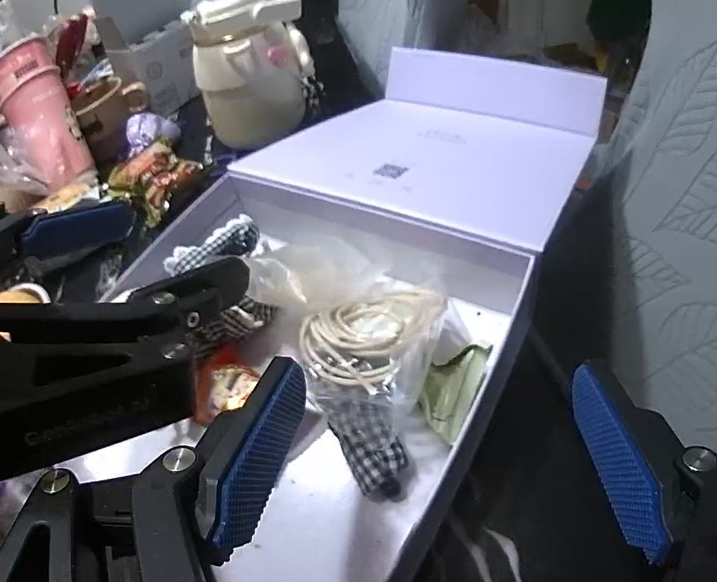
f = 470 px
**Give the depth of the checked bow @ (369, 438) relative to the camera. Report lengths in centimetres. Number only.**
21.5

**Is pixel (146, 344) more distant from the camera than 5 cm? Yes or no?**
Yes

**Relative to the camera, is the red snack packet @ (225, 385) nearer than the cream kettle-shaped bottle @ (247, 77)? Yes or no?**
Yes

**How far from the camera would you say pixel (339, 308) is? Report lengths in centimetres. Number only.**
21.9

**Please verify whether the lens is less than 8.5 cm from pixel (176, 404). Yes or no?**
No

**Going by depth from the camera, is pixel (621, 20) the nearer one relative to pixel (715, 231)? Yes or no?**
No

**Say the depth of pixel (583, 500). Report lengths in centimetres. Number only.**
19.5

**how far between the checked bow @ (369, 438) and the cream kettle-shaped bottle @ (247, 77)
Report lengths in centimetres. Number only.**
31.6

